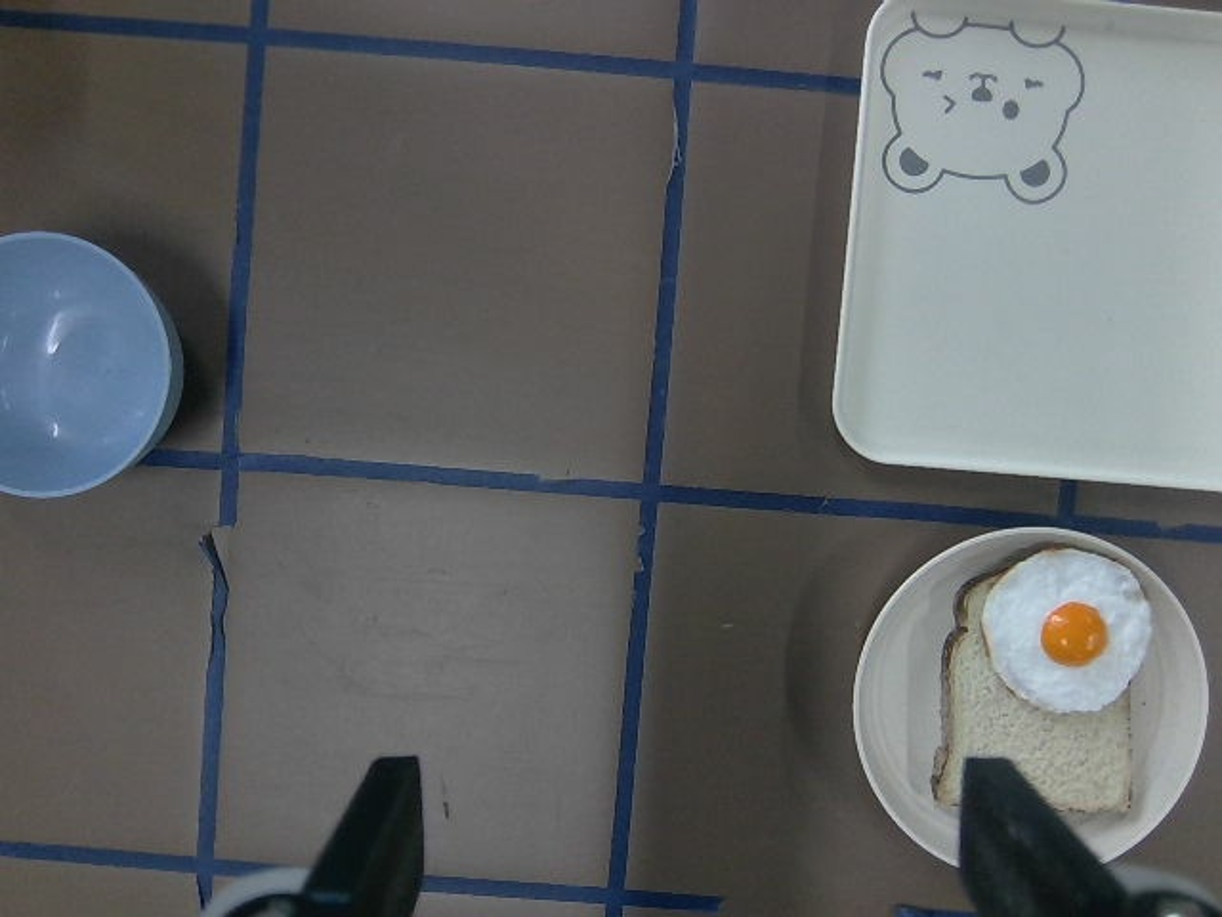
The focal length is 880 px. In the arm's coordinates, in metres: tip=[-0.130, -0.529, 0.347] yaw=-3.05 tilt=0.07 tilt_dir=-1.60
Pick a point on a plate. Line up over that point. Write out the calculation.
Plate: pixel (898, 688)
Going straight down, the gripper lands at: (633, 540)
Error right in the picture: about 0.150 m
Error up in the picture: about -0.085 m
Picture right, in the arm's axes = (cos(yaw), sin(yaw)) = (cos(-3.05), sin(-3.05)) = (-0.996, -0.091)
Picture up, in the arm's axes = (-sin(yaw), cos(yaw)) = (0.091, -0.996)
Move = error right * picture right + error up * picture up = 0.150 * (-0.996, -0.091) + (-0.085) * (0.091, -0.996) = (-0.157, 0.071) m
New position = tip + move = (-0.130, -0.529) + (-0.157, 0.071) = (-0.287, -0.458) m
Length of the move = sqrt((-0.157)^2 + 0.071^2) = 0.172 m
Lined up to begin with (within 0.02 m)? 0.172 >= 0.02, so no
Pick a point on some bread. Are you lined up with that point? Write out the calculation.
Bread: pixel (1075, 755)
Going straight down, the gripper lands at: (633, 540)
Error right in the picture: about 0.246 m
Error up in the picture: about -0.121 m
Picture right, in the arm's axes = (cos(yaw), sin(yaw)) = (cos(-3.05), sin(-3.05)) = (-0.996, -0.091)
Picture up, in the arm's axes = (-sin(yaw), cos(yaw)) = (0.091, -0.996)
Move = error right * picture right + error up * picture up = 0.246 * (-0.996, -0.091) + (-0.121) * (0.091, -0.996) = (-0.256, 0.098) m
New position = tip + move = (-0.130, -0.529) + (-0.256, 0.098) = (-0.386, -0.431) m
Length of the move = sqrt((-0.256)^2 + 0.098^2) = 0.274 m
Lined up (within 0.02 m)? 0.274 >= 0.02, so no
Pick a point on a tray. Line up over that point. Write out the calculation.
Tray: pixel (1033, 304)
Going straight down, the gripper lands at: (633, 540)
Error right in the picture: about 0.229 m
Error up in the picture: about 0.133 m
Picture right, in the arm's axes = (cos(yaw), sin(yaw)) = (cos(-3.05), sin(-3.05)) = (-0.996, -0.091)
Picture up, in the arm's axes = (-sin(yaw), cos(yaw)) = (0.091, -0.996)
Move = error right * picture right + error up * picture up = 0.229 * (-0.996, -0.091) + 0.133 * (0.091, -0.996) = (-0.216, -0.153) m
New position = tip + move = (-0.130, -0.529) + (-0.216, -0.153) = (-0.346, -0.682) m
Length of the move = sqrt((-0.216)^2 + (-0.153)^2) = 0.265 m
Lined up to begin with (within 0.02 m)? 0.265 >= 0.02, so no
